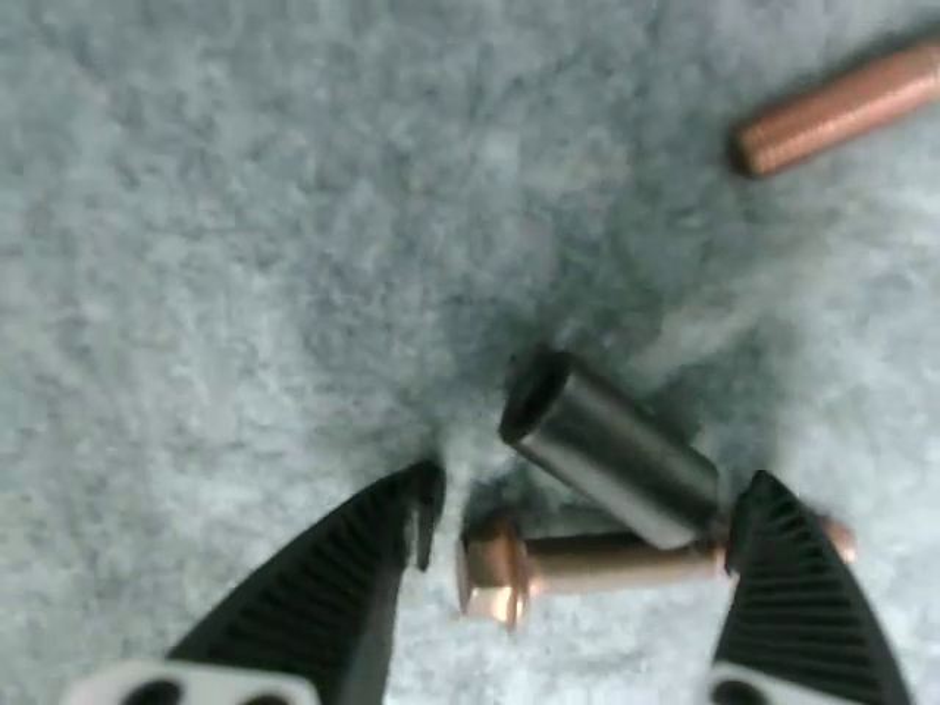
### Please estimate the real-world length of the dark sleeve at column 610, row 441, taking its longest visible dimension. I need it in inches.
1.5 in

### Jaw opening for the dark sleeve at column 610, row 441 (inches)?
0.6 in

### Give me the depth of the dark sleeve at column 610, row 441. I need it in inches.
3.8 in

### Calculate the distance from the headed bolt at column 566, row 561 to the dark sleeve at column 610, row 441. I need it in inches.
1.0 in

